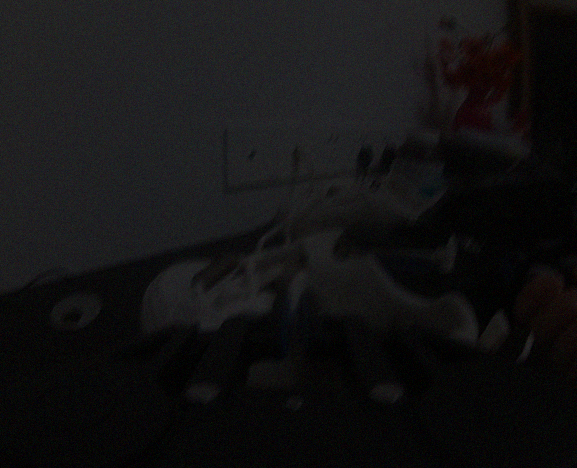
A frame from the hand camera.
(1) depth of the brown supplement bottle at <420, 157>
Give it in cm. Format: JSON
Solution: {"estimate_cm": 58.1}
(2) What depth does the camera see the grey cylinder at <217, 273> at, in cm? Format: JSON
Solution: {"estimate_cm": 20.5}
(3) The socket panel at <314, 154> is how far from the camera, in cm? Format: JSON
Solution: {"estimate_cm": 57.3}
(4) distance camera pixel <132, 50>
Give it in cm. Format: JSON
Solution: {"estimate_cm": 32.0}
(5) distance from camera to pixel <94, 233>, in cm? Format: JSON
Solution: {"estimate_cm": 36.7}
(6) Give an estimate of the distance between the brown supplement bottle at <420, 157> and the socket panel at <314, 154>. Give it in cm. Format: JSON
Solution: {"estimate_cm": 21.6}
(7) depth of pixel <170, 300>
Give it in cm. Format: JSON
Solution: {"estimate_cm": 19.9}
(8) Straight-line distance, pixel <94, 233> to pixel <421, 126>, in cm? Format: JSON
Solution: {"estimate_cm": 82.4}
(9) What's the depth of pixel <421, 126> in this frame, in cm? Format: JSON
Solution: {"estimate_cm": 79.3}
